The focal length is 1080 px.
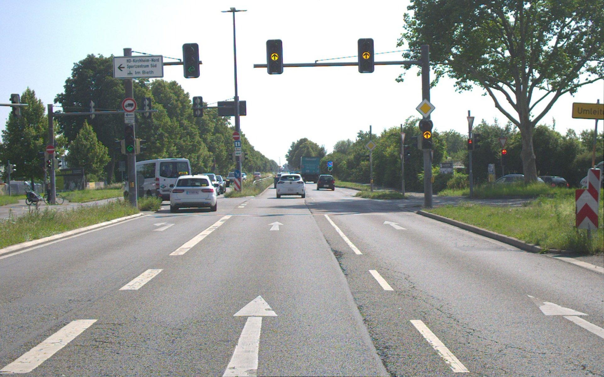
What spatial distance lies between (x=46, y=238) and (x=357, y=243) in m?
6.83

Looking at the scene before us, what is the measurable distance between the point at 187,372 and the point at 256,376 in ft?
1.88

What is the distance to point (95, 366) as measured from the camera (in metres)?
8.69

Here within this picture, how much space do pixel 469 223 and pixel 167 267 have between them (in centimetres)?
1422

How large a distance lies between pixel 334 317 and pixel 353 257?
8.00 m

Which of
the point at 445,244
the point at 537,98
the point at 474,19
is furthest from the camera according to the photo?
the point at 537,98

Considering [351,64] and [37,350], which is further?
[351,64]

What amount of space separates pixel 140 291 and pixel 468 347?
5736mm

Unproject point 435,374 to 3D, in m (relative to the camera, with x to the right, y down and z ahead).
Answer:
(1.04, 1.45, 8.28)

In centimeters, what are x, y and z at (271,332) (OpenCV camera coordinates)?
(-27, 143, 1049)

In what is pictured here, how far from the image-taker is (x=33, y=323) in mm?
11269

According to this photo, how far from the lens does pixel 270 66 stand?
43905mm

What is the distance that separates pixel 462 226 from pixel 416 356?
20.8 meters

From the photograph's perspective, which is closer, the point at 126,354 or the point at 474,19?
the point at 126,354

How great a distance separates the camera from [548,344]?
32.4 feet

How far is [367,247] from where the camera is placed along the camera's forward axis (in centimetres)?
2179

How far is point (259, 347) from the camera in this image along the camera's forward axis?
9606 millimetres

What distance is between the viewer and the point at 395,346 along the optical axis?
9678mm

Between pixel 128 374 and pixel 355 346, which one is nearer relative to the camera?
pixel 128 374

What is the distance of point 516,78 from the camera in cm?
5983

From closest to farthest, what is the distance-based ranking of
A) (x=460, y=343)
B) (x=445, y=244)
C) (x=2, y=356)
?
(x=2, y=356) → (x=460, y=343) → (x=445, y=244)

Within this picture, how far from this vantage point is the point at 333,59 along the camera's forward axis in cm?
4379

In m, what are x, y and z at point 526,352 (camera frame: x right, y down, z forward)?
(1.97, 1.46, 9.38)
